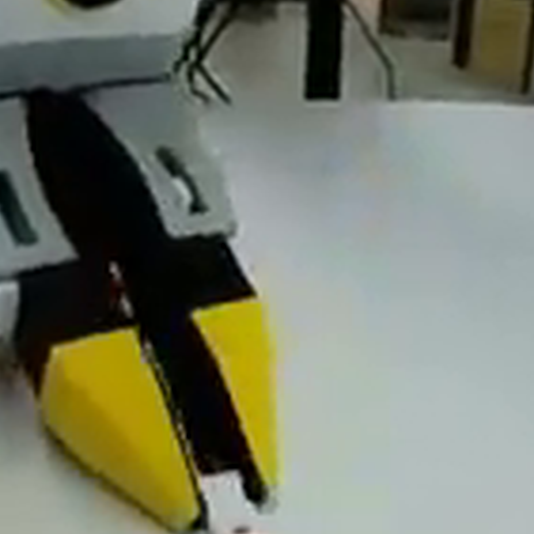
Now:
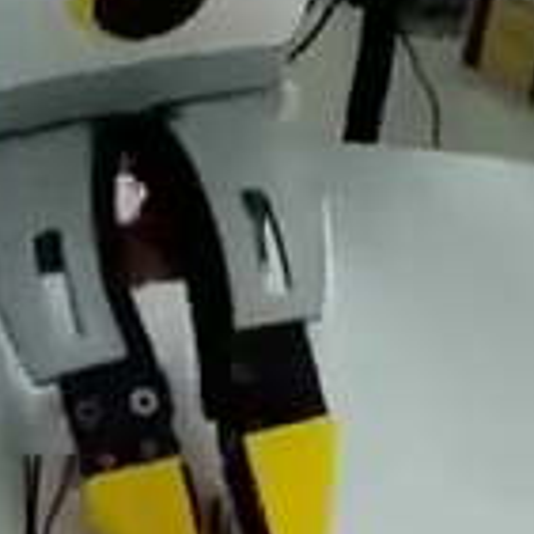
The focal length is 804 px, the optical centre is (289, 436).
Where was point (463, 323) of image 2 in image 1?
[389, 223]
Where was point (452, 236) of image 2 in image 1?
[389, 161]
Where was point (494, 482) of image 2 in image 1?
[404, 339]
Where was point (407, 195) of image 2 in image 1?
[348, 135]
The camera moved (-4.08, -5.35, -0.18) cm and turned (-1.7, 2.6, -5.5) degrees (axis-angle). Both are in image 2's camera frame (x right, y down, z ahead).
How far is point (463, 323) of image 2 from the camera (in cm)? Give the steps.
In image 1: (389, 223)
Lens distortion: too large to triangulate
Depth ≈ 36.4 cm
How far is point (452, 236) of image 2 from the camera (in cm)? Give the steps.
In image 1: (389, 161)
Lens distortion: too large to triangulate
Depth ≈ 45.4 cm
